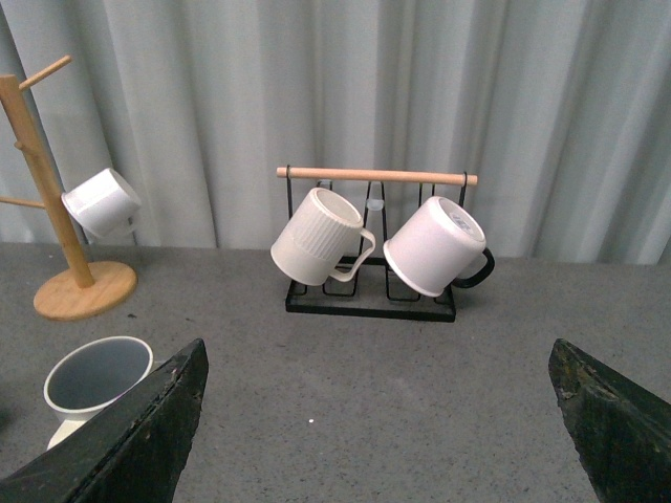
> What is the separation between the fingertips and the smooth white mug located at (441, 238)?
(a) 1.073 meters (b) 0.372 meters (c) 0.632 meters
b
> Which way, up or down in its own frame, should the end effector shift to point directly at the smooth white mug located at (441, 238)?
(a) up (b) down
b
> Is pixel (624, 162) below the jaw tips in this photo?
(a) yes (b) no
b
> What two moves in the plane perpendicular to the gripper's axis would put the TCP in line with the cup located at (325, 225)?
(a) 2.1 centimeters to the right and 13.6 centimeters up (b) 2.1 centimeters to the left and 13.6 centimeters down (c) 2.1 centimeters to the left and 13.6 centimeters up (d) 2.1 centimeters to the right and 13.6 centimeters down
b
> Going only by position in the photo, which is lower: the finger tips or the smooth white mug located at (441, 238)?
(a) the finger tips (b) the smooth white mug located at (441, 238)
a
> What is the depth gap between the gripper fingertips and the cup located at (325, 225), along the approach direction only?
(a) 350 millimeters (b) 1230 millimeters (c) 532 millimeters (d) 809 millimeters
a
